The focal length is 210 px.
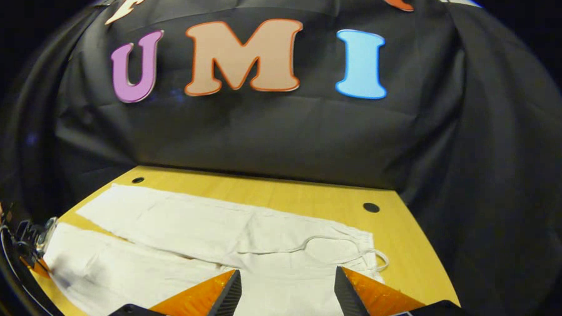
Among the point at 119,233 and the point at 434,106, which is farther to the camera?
the point at 434,106

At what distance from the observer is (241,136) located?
59.9cm

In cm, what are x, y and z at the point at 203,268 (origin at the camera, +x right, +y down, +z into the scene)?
(-13.6, 20.8, 27.5)

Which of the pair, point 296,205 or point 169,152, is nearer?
point 296,205

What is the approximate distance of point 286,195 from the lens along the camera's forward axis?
0.577 metres

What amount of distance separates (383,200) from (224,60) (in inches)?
26.79

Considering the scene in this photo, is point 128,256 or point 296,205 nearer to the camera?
point 128,256

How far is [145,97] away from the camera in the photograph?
517mm

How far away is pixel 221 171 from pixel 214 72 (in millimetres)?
384

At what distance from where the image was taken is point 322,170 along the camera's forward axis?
633mm

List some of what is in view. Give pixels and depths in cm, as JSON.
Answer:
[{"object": "wooden table", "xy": [422, 270], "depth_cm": 27.3}, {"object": "white trousers", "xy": [234, 252], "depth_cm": 32.2}]

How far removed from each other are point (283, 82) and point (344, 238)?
1.558 ft

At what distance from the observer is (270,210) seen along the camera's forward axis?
46.3 centimetres

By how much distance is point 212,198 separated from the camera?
0.528 metres

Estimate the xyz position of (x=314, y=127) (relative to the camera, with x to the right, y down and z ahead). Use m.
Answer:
(0.097, -0.104, 0.578)

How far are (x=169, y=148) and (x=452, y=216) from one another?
1.077 m

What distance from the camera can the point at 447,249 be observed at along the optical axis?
489 millimetres

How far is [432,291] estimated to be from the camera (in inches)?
8.29
